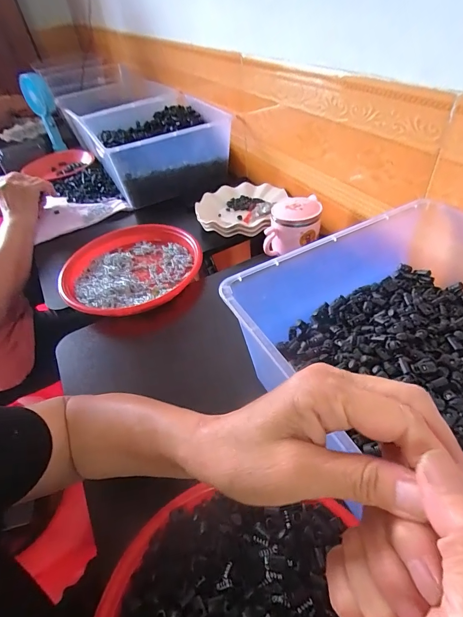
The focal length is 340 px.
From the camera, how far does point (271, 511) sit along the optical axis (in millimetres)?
300

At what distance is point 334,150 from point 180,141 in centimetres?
33.4

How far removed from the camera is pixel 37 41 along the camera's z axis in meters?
2.054

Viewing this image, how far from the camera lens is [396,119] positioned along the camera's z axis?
43.0 cm

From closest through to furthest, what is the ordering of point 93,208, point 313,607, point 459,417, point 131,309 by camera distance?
point 313,607 < point 459,417 < point 131,309 < point 93,208

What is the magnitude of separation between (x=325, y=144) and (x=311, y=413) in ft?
1.769

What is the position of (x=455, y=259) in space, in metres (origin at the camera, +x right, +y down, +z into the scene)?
(0.275, -0.060, 0.417)

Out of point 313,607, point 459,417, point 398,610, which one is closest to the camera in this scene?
point 398,610

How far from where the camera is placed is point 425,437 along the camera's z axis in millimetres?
143

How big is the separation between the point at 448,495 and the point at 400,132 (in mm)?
443

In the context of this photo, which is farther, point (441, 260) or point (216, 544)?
point (441, 260)

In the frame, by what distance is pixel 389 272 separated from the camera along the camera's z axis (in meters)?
0.457

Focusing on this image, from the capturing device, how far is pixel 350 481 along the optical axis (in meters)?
0.146

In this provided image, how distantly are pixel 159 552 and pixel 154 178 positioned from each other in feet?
2.338

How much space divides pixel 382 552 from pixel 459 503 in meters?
0.044

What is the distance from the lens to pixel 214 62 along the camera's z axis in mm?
748

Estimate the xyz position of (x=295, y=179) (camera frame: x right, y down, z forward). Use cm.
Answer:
(13.0, -26.5, 69.3)

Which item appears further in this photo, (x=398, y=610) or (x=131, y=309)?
(x=131, y=309)

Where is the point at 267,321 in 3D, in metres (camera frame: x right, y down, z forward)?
(0.042, 0.015, 0.394)

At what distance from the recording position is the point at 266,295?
374 millimetres

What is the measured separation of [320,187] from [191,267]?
11.08 inches

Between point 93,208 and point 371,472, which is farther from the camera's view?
point 93,208

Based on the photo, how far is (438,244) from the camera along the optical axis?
0.429m
